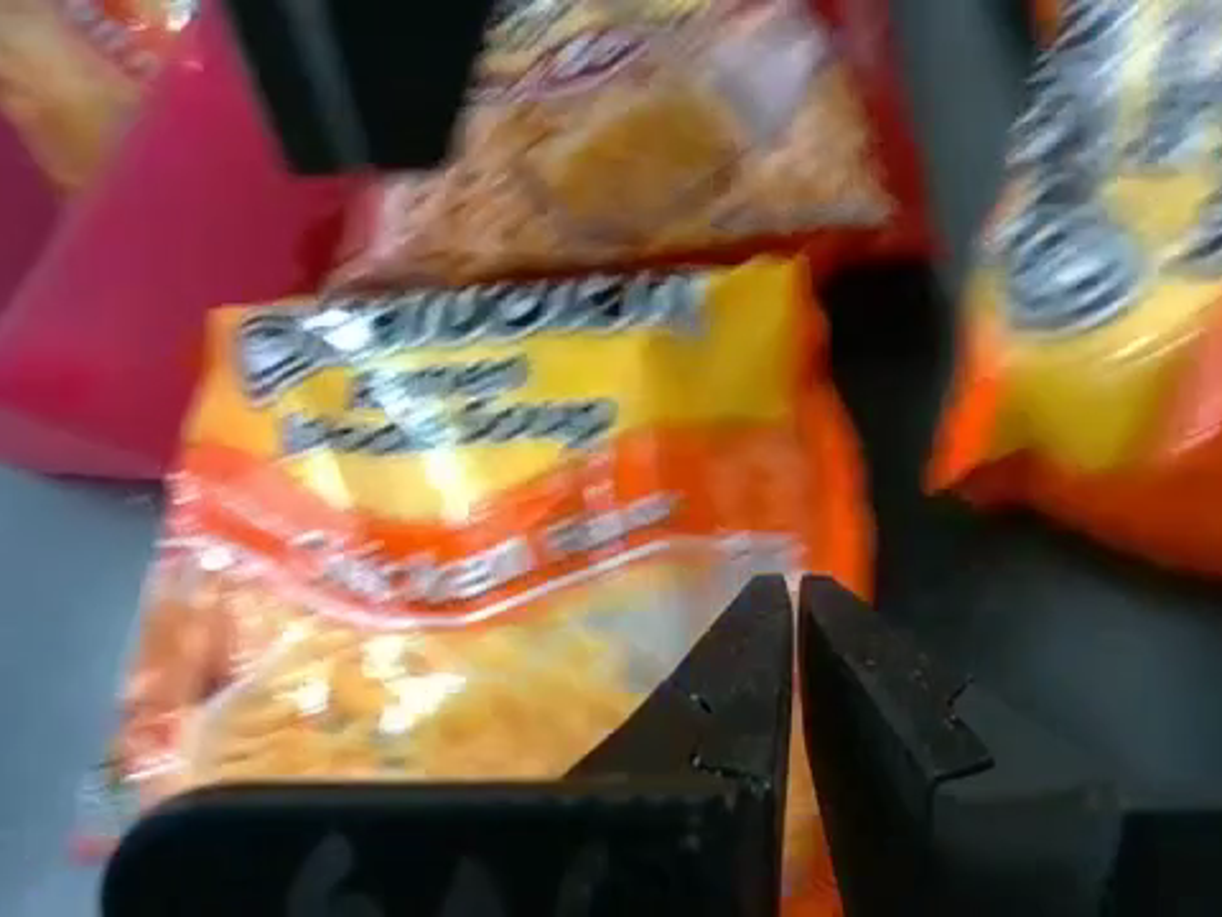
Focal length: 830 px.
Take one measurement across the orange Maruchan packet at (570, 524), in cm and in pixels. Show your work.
Actual size ~ 13.3 cm
Edge pixels: (159, 558), (856, 501)
Apparent size = sqrt((856 - 159)**2 + (558 - 501)**2) = 699 px
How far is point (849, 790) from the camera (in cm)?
7.8
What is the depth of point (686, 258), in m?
0.162
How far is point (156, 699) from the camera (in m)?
0.148
